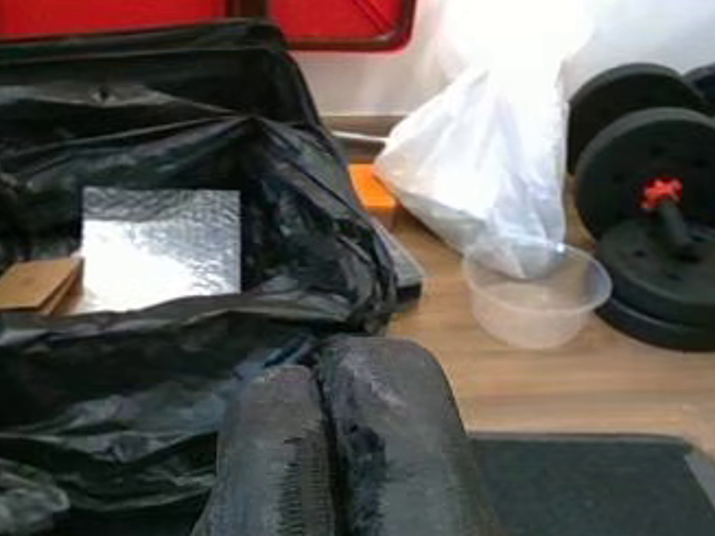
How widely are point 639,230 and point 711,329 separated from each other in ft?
0.54

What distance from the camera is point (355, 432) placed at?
7.8 cm

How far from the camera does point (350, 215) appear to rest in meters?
0.81

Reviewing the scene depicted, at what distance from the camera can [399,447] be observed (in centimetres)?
7.5

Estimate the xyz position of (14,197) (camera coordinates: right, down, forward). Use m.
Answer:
(-0.354, -0.072, 0.883)

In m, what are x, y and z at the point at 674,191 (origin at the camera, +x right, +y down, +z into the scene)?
(0.406, -0.099, 1.170)

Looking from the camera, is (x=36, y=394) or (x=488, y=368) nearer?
(x=36, y=394)

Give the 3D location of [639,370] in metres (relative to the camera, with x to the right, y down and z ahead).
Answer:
(0.320, 0.117, 1.039)

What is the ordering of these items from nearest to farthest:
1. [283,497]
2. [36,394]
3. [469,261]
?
1. [283,497]
2. [36,394]
3. [469,261]

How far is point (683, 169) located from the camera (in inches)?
46.01

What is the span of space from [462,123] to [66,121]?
0.53m

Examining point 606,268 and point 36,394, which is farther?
point 606,268

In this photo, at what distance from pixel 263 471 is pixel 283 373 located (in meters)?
0.02

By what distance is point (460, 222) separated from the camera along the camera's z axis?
1179mm

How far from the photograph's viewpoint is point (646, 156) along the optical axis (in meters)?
1.16

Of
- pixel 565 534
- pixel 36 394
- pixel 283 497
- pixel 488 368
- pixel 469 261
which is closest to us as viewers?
pixel 283 497

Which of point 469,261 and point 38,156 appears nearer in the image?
point 38,156

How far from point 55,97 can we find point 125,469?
1.314ft

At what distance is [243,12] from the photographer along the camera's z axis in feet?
3.77

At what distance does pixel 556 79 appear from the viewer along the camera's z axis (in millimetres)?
1152

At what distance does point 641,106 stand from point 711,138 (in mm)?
159

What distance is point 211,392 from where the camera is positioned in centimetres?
74.2

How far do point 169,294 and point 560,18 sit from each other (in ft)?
2.16
